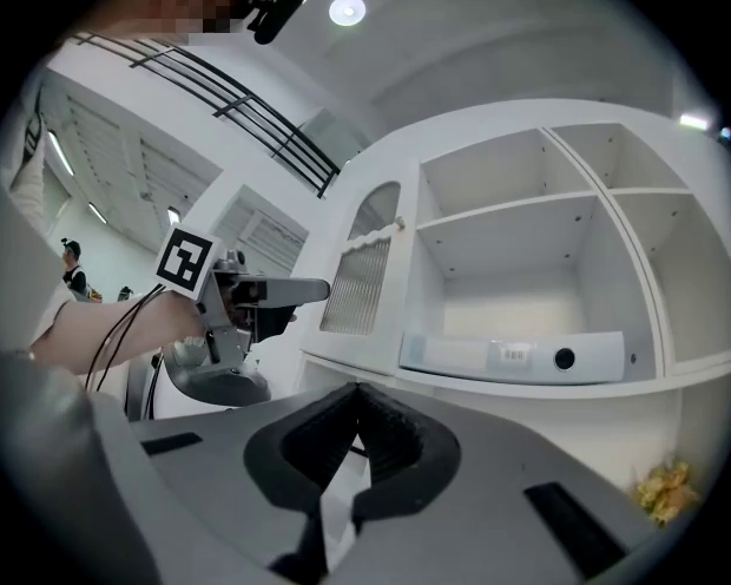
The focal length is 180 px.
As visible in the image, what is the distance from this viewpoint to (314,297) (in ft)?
0.658

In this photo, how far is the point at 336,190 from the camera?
5.977 feet

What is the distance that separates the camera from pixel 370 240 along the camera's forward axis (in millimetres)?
466

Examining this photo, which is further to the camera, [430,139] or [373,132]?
[373,132]

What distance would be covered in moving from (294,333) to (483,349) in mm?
1001

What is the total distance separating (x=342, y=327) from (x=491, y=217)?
1.302ft

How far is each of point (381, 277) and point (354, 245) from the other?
173 mm

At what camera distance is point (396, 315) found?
1.036 ft

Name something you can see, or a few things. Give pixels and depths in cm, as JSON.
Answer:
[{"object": "door", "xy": [363, 281], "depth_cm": 42.4}]

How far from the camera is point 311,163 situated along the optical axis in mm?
2064

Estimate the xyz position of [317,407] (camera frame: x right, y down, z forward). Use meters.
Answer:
(-0.023, 0.056, 0.076)

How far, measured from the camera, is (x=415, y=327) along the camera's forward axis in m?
0.343

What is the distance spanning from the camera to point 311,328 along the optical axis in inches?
18.31

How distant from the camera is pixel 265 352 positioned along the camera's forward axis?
117.3 centimetres

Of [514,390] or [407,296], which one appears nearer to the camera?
[514,390]

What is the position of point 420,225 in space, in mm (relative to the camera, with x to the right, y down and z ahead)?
(127, -154, 389)

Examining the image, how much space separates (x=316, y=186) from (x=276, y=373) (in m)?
2.177

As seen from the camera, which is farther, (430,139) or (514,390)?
(430,139)
